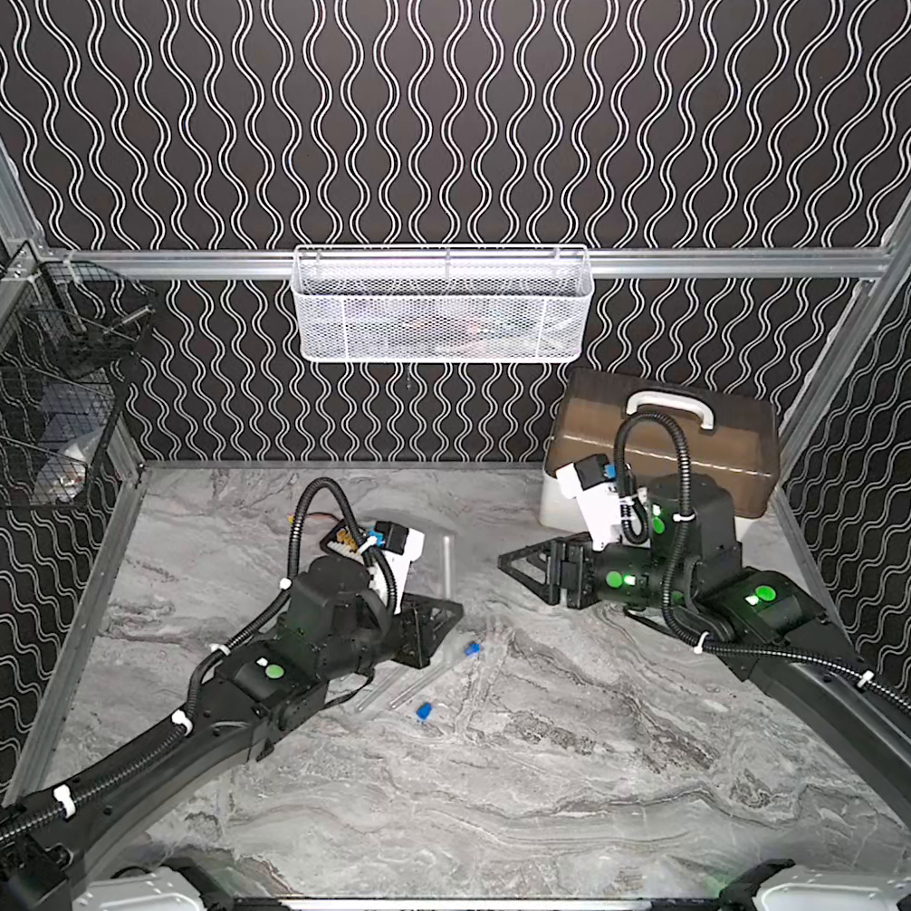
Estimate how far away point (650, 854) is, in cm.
82.4
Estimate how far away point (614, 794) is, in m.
0.87
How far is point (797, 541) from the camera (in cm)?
119.5
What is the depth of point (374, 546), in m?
0.67
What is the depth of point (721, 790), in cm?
86.9
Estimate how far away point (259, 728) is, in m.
0.55
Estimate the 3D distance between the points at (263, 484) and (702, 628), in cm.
84.6
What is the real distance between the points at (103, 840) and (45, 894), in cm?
5.2
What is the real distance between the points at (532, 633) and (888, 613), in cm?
50.6
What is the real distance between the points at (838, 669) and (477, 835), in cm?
49.8
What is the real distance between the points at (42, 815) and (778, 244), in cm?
108.9
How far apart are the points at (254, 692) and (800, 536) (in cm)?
103.9
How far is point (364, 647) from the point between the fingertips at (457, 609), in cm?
15.2
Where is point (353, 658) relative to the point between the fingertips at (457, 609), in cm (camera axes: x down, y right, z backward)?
3.4, -10.7, 12.1
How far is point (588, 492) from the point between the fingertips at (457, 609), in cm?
20.8
